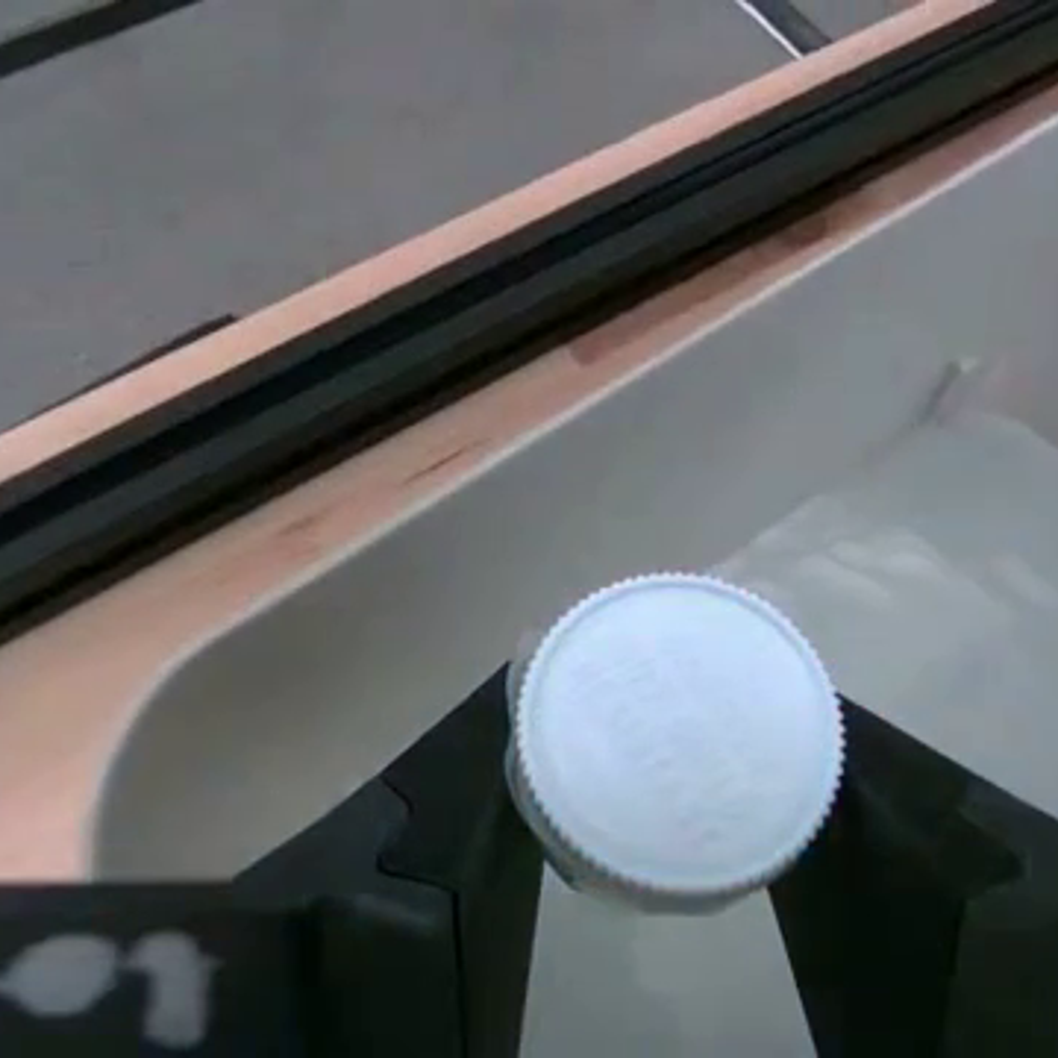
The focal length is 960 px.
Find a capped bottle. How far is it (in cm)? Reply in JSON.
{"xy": [677, 739], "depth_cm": 7.6}
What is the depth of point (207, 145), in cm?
135.0
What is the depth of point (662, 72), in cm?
142.8
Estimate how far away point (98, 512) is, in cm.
18.3
